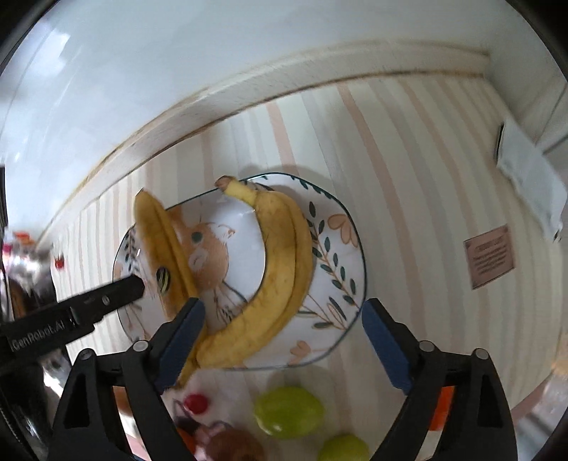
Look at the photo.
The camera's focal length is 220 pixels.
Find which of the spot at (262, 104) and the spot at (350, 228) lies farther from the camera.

The spot at (262, 104).

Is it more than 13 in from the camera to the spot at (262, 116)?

No.

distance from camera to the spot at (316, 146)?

7.7 in.

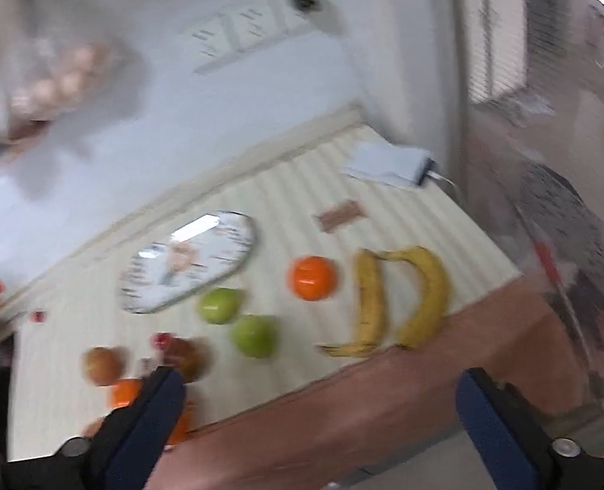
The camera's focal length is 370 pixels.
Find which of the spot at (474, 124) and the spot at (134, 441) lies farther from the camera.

The spot at (474, 124).

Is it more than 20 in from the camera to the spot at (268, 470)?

No.

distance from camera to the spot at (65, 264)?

29.5 in.

